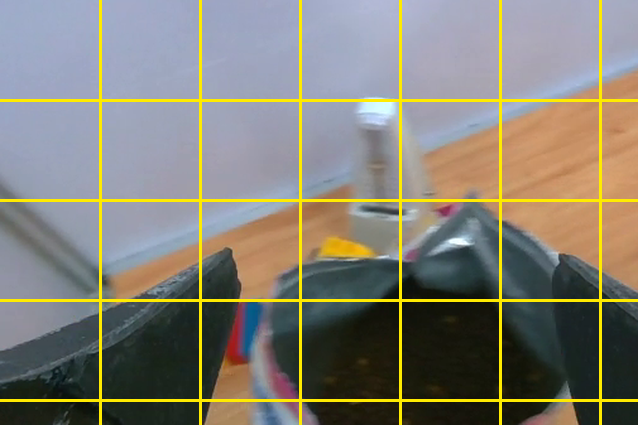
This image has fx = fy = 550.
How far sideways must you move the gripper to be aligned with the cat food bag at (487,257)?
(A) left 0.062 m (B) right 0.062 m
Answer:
B
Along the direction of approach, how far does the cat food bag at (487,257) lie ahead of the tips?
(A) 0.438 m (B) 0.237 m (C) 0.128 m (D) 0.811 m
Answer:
C
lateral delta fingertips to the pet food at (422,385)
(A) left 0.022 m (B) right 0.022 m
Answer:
B
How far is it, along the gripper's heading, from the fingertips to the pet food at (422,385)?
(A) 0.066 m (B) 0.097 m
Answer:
B
